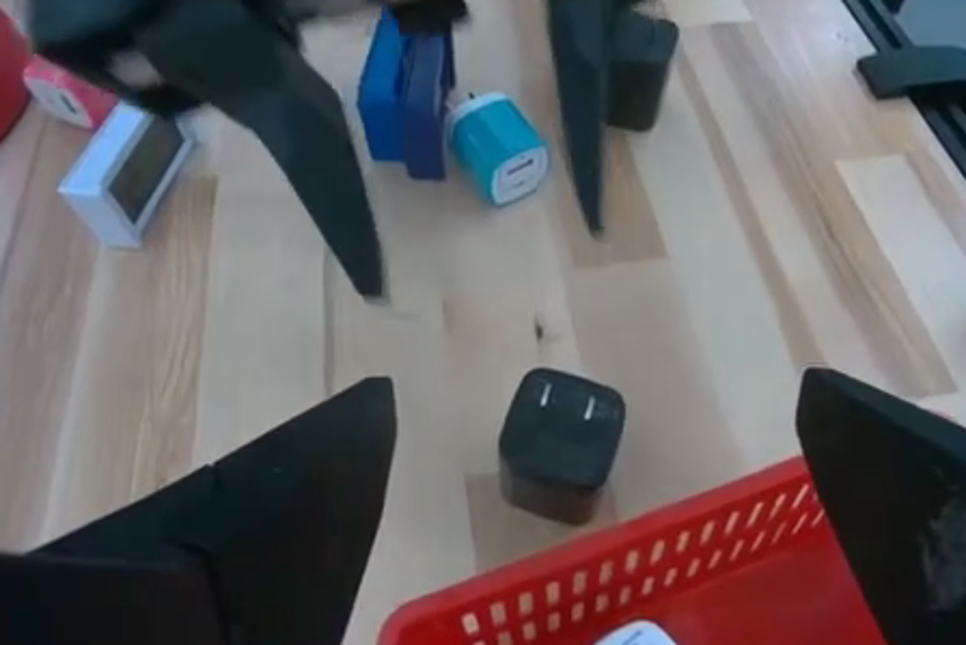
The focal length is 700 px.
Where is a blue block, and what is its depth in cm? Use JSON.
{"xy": [415, 87], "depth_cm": 28.0}
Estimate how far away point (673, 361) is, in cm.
25.2
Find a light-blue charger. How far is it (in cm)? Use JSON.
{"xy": [501, 145], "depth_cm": 27.1}
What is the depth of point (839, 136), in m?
0.318
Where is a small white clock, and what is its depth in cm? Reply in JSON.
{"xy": [130, 162], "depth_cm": 26.2}
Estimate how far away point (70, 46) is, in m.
0.163
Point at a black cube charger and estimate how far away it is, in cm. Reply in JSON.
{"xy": [559, 436], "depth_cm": 19.4}
